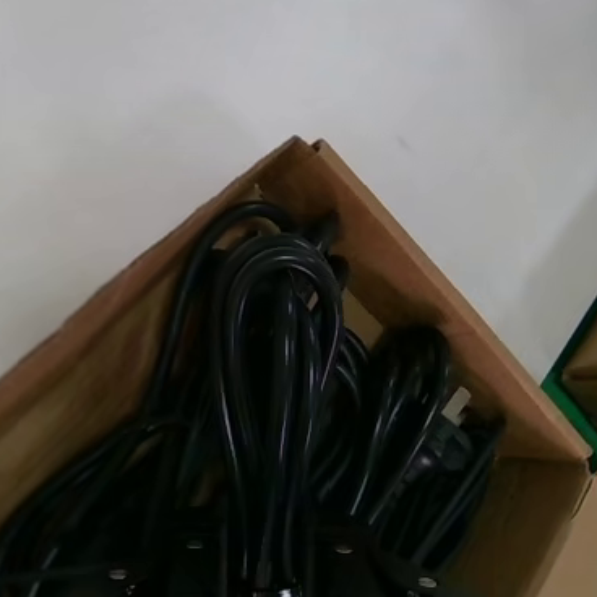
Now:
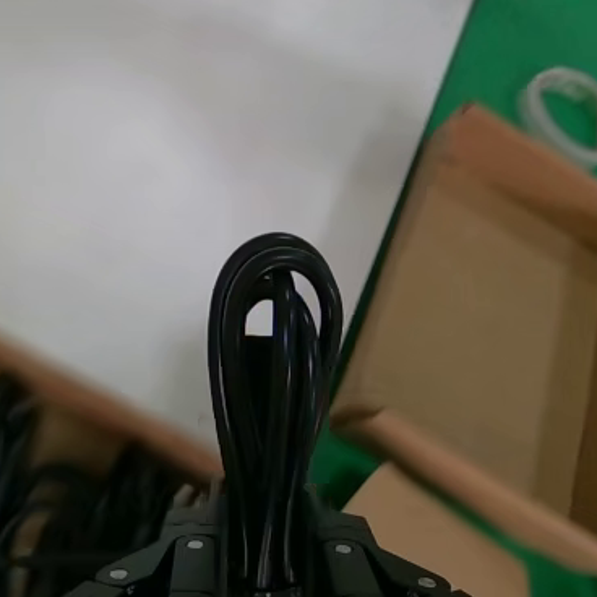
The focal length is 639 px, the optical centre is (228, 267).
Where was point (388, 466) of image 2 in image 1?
out of view
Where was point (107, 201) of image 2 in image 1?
[414, 78]
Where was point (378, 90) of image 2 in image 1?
out of view
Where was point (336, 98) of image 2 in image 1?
out of view
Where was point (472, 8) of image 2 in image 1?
out of view
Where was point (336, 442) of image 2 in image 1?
[567, 396]
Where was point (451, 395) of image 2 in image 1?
out of view
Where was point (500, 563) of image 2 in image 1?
out of view
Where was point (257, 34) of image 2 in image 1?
out of view
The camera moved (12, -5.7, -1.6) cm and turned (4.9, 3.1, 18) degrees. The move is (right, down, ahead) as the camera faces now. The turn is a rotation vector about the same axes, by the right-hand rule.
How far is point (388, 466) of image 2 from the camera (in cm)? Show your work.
Match in image 1: out of view, so can't triangulate
Depth: about 31.8 cm
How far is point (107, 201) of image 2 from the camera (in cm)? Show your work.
Match in image 1: (414, 78)
Lens distortion: small
With the camera's turn undone = (414, 78) rotated by (-4.9, -3.1, -18) degrees = (317, 96)
Parallax in x = 317 - 107 = 210 px
Pixels from centre = 317 - 228 = 89 px
Depth = (focal length * move right - pixels from centre * move ahead) / parallax = (639 * 12 - 89 * (-1.6)) / 210 = (7668 - (-142.4)) / 210 = 7810.4 / 210 = 37.2 cm
